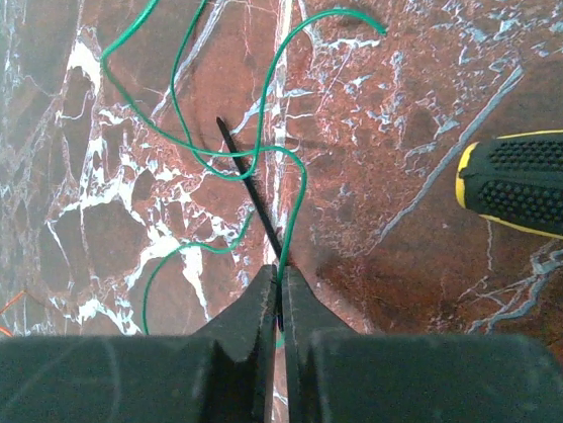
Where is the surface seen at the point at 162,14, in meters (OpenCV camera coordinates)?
(-0.068, -0.112, 0.228)

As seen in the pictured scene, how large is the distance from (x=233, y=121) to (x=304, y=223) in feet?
0.21

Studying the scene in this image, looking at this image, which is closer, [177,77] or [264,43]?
[264,43]

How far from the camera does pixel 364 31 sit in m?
0.14

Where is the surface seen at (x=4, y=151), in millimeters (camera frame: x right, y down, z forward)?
(-293, -64, 420)

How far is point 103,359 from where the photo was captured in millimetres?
32

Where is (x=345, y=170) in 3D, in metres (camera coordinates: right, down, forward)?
(0.023, -0.015, 0.146)

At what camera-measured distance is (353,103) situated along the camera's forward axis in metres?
0.14

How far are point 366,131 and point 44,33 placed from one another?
339 mm

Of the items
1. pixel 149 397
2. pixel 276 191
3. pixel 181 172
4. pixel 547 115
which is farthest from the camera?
pixel 181 172

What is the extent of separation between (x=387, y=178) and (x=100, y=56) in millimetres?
237

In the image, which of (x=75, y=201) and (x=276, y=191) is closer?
(x=276, y=191)

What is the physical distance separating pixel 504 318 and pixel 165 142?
18.4 centimetres

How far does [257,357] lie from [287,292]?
4.5 cm

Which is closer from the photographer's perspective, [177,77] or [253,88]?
[253,88]

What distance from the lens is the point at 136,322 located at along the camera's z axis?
0.24 meters

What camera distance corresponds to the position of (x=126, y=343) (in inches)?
1.32

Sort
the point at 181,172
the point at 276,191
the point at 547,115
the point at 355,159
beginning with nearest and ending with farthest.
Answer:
1. the point at 547,115
2. the point at 355,159
3. the point at 276,191
4. the point at 181,172

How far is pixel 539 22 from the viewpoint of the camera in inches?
4.23

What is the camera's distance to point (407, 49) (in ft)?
0.43

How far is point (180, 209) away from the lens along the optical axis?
0.696 ft

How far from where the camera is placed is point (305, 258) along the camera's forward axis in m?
0.16
